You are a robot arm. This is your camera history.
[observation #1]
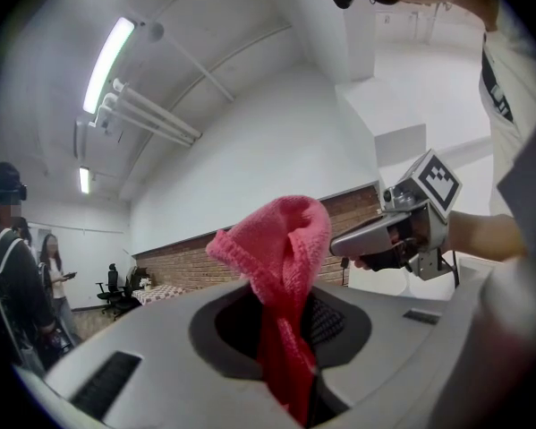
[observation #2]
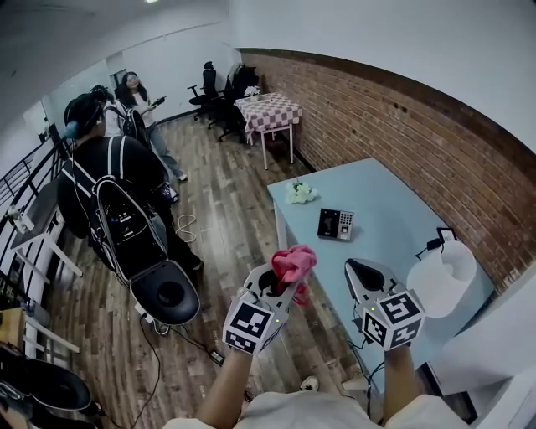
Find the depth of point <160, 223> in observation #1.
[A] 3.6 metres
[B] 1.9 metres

B

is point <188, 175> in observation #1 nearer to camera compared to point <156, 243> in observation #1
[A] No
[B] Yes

B

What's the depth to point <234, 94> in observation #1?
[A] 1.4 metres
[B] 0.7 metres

A

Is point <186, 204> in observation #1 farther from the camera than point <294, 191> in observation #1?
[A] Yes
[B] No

A

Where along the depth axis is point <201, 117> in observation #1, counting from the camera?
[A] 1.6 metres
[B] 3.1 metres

A

